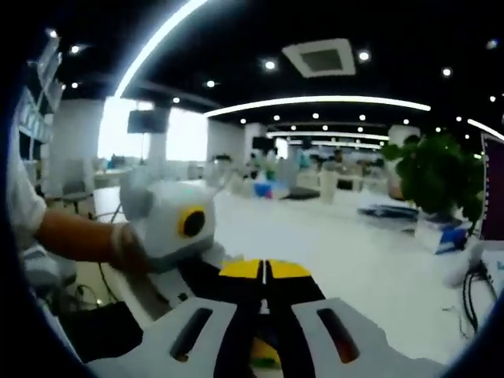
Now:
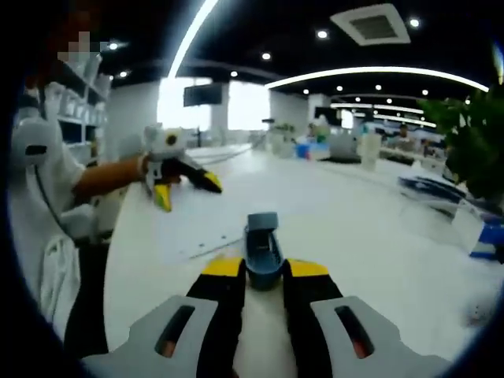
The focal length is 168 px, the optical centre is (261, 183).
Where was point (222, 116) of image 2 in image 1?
[161, 144]
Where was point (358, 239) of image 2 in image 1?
[363, 267]
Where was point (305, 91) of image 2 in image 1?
[243, 121]
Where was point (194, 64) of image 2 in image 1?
[141, 85]
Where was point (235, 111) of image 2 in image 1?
[173, 140]
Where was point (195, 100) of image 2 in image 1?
[139, 126]
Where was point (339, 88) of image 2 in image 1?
[276, 117]
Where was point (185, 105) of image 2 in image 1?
[129, 131]
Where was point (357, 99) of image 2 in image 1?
[293, 127]
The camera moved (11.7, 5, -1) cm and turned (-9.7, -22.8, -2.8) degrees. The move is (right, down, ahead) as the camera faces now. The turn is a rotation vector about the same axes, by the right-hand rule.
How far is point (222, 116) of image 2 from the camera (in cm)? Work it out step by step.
In image 1: (161, 144)
Lens distortion: too large to triangulate
Depth by eye ≈ 446.3 cm
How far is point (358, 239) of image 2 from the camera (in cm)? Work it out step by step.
In image 1: (363, 267)
Lens distortion: too large to triangulate
Depth by eye ≈ 15.6 cm
